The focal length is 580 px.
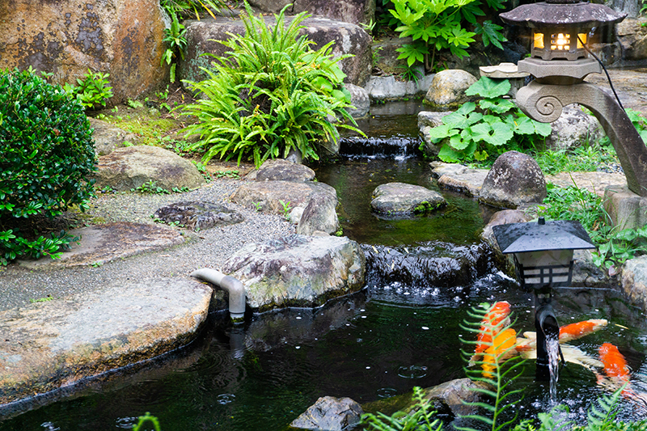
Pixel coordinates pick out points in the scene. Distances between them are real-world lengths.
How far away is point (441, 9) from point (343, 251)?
7996 mm

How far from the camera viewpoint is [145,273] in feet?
16.1

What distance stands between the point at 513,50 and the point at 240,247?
32.8 feet

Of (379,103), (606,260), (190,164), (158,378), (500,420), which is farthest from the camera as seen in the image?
(379,103)

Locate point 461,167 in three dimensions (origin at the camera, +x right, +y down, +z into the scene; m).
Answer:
(1.97, -0.68, 8.30)

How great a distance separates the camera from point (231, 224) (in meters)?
6.08

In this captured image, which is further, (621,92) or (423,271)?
(621,92)

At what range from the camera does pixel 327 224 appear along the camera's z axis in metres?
6.05

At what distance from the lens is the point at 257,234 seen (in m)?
5.86

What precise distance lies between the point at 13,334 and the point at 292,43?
6.37m

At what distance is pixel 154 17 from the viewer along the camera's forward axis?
9648 millimetres

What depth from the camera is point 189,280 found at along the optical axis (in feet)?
16.0

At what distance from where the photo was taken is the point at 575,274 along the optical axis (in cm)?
548

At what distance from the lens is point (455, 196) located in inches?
296

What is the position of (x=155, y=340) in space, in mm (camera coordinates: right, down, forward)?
(-1204, 894, 4180)

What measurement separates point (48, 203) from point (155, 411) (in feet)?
7.01

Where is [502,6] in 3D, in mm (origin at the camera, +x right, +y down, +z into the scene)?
(3912, -4574, 12719)

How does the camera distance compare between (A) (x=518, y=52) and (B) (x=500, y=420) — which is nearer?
(B) (x=500, y=420)

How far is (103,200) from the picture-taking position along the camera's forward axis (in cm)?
654

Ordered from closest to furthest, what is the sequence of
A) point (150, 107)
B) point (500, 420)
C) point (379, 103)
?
point (500, 420), point (150, 107), point (379, 103)

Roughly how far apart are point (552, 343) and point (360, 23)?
33.8ft

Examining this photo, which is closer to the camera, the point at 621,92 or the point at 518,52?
the point at 621,92

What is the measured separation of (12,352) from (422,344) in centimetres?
285
